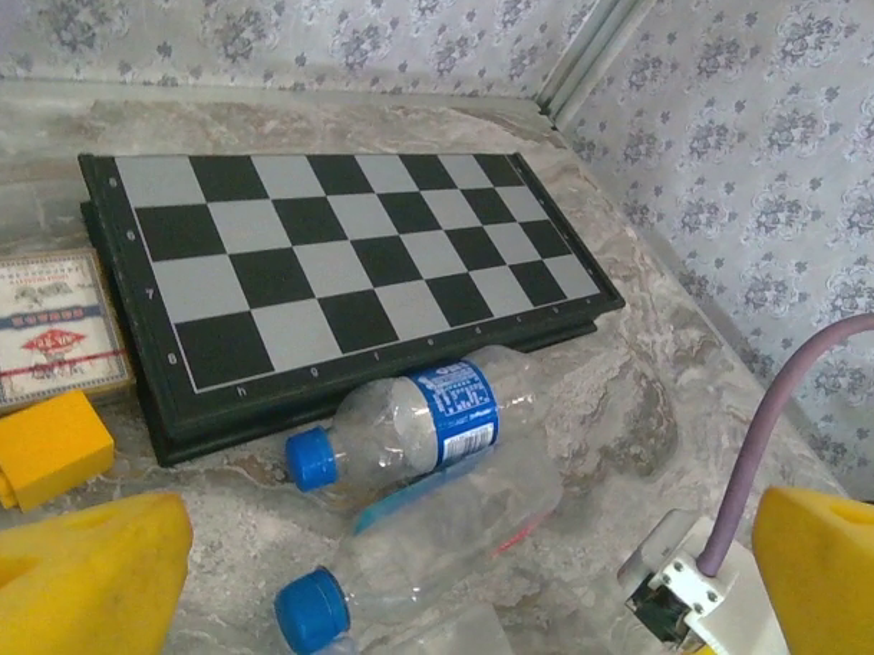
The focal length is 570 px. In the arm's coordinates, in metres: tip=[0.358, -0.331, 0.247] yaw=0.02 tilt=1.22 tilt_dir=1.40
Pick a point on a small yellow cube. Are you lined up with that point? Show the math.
Small yellow cube: at (53, 446)
Spot straight below the gripper: below the picture
Error right in the picture ≈ -0.102 m
Error up in the picture ≈ 0.079 m
Picture right, in the arm's axes = (cos(yaw), sin(yaw)) = (cos(0.02), sin(0.02)) = (1.000, 0.020)
Picture up, in the arm's axes = (-sin(yaw), cos(yaw)) = (-0.020, 1.000)
Move = error right × picture right + error up × picture up = -0.102 × (1.000, 0.020) + 0.079 × (-0.020, 1.000) = (-0.104, 0.077) m
New position = tip + move = (0.358, -0.331) + (-0.104, 0.077) = (0.254, -0.254) m
Length of the move = √((-0.104)² + 0.077²) = 0.129 m
Lined up (within 0.02 m)? 0.129 ≥ 0.02, so no
